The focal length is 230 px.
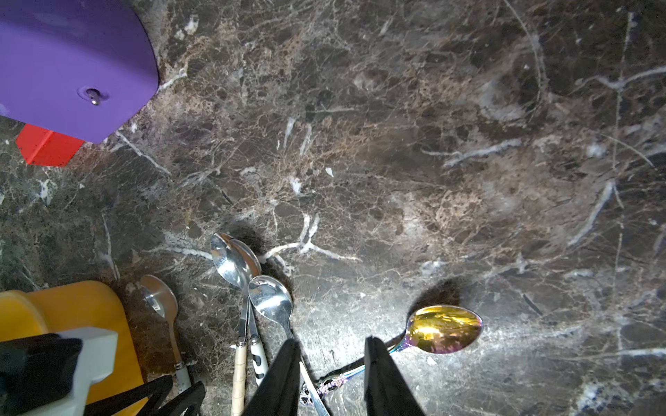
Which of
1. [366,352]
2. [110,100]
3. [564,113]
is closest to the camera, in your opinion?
[366,352]

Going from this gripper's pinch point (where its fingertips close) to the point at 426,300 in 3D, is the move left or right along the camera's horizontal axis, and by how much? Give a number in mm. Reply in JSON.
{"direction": "right", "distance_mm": 72}

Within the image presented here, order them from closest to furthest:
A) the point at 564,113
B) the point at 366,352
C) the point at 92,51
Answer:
1. the point at 366,352
2. the point at 564,113
3. the point at 92,51

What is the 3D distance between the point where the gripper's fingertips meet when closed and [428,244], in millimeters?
109

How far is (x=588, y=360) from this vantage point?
0.498ft

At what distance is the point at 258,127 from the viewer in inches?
7.80

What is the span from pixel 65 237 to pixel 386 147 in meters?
0.38

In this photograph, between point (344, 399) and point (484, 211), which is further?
point (344, 399)

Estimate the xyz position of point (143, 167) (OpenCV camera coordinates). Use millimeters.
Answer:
(-187, -43, 234)

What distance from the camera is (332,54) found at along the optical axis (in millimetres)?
177

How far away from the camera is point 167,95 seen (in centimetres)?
21.8

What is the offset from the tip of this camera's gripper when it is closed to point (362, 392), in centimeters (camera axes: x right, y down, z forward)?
(2.7, 8.9, 9.9)

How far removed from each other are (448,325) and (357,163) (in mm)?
124

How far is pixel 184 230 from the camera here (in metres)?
0.23

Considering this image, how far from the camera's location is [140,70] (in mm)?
201

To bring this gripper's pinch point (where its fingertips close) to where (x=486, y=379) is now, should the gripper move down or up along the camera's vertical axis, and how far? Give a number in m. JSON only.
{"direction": "down", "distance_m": 0.062}

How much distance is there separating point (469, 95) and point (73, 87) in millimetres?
293

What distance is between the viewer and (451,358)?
0.571ft

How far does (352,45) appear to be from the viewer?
0.568 ft

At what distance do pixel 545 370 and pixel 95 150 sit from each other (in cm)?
43.9

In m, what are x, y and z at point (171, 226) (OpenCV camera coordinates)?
(-0.157, 0.012, 0.232)

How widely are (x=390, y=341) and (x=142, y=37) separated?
328mm

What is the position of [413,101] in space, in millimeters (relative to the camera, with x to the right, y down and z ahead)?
(60, -74, 166)

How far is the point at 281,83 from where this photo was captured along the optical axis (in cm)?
19.0

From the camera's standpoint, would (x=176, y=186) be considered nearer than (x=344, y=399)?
No

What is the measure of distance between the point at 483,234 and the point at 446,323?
0.204 feet

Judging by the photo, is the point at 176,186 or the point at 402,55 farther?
the point at 176,186
